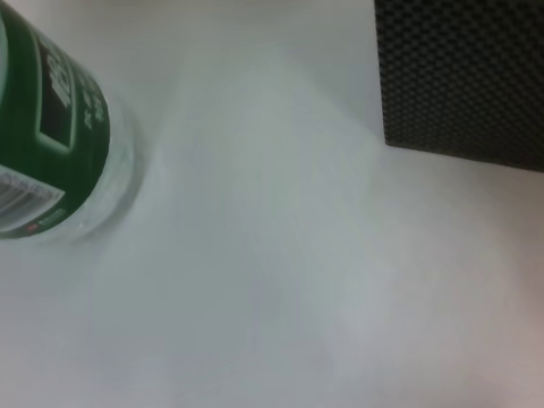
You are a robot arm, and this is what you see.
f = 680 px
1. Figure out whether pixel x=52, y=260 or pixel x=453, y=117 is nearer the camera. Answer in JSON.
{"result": "pixel x=453, y=117"}
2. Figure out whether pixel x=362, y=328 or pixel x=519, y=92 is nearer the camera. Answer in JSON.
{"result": "pixel x=519, y=92"}
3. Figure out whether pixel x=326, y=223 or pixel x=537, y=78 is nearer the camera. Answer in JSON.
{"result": "pixel x=537, y=78"}
